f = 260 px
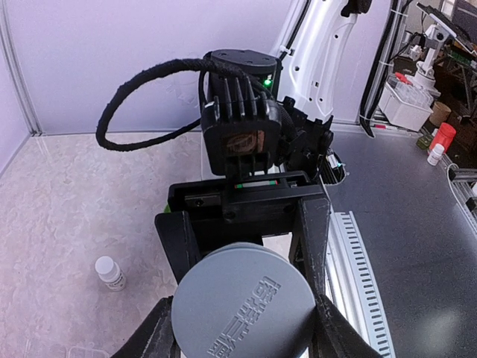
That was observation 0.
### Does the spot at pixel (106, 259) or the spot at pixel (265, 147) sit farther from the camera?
The spot at pixel (106, 259)

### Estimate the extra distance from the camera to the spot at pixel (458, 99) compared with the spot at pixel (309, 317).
253.8cm

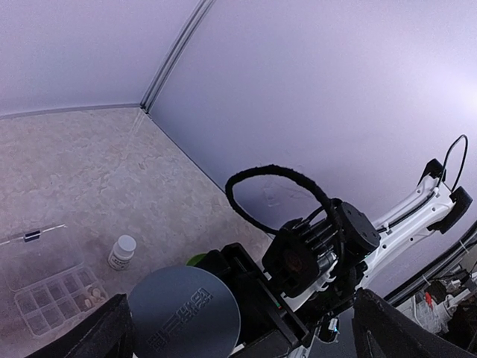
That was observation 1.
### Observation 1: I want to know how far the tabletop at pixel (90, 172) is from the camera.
48.1cm

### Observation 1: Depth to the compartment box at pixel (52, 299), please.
26.8cm

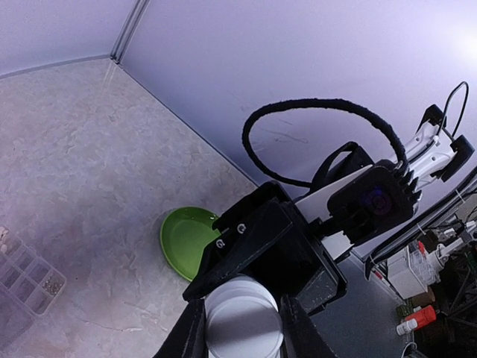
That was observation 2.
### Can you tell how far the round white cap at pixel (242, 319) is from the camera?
8.1cm

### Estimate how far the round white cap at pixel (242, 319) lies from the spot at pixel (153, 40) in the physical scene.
79.9cm

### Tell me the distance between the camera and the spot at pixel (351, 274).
64.2cm

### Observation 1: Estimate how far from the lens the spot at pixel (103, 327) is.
7.1cm

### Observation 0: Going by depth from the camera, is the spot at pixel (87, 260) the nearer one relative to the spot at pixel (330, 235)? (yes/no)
Yes

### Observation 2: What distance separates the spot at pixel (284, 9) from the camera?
53.1cm

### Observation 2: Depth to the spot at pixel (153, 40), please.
68.1cm

